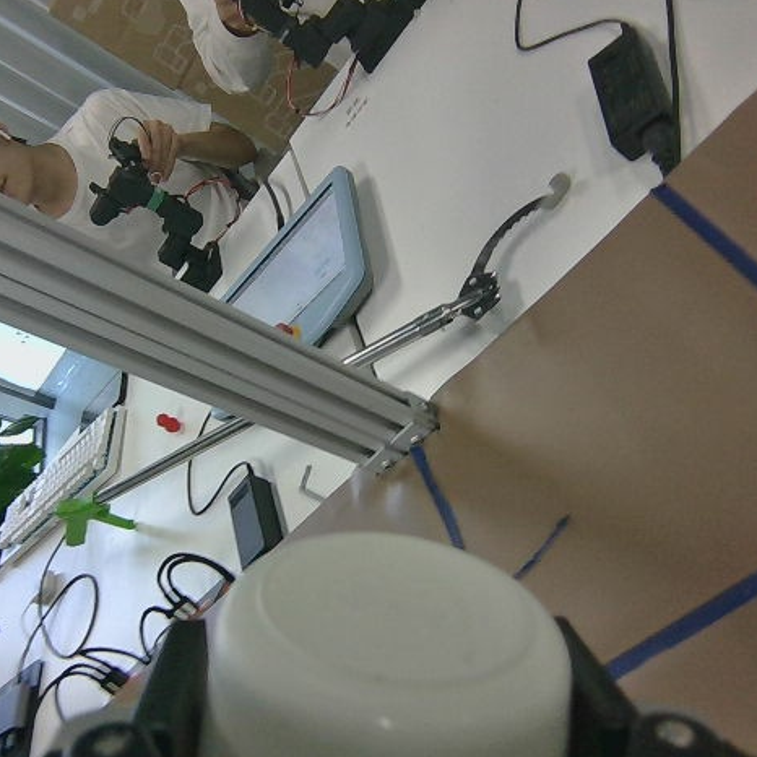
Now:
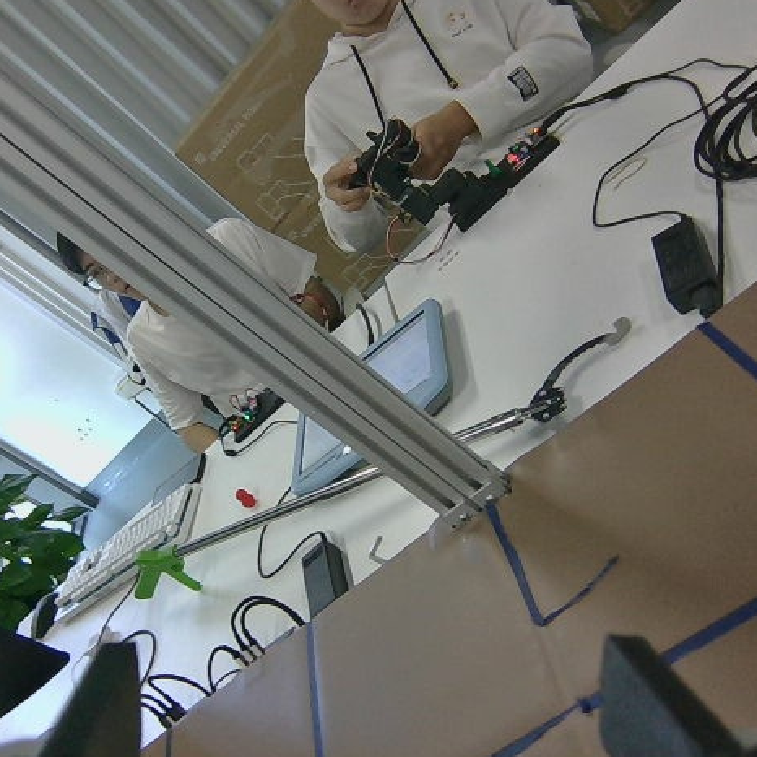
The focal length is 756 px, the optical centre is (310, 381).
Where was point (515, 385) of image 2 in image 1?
[441, 272]
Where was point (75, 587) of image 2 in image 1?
[14, 528]
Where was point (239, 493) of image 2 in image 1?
[161, 418]
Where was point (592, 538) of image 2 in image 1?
[538, 489]
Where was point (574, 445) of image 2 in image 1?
[510, 364]
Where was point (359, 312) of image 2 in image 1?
[265, 189]
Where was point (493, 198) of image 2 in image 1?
[399, 25]
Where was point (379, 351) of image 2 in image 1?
[288, 240]
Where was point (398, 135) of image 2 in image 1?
out of view
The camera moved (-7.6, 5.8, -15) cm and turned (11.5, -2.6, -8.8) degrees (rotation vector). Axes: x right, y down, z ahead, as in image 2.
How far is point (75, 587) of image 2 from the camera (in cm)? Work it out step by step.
In image 1: (14, 528)
Lens distortion: small
Corrected for the turn = (14, 528) rotated by (-11.5, 2.6, 8.8) degrees = (6, 642)
Shift in x = 6 - 75 = -69 px
Pixels from centre = 6 - 310 = -304 px
Depth = (focal length × move right - pixels from centre × move ahead) / shift = (756 × (-7.6) - (-304) × (-15)) / (-69) = (-5745.6 - 4560) / (-69) = -10305.6 / (-69) = 149.4 cm
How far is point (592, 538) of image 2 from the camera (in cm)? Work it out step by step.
In image 1: (538, 489)
Lens distortion: small
Corrected for the turn = (538, 489) rotated by (-11.5, 2.6, 8.8) degrees = (557, 693)
Shift in y = 693 - 538 = 155 px
Pixels from centre = 693 - 381 = 312 px
Depth = (focal length × move down - pixels from centre × move ahead) / shift = (756 × 5.8 - 312 × (-15)) / 155 = (4384.8 - (-4680)) / 155 = 9064.8 / 155 = 58.5 cm
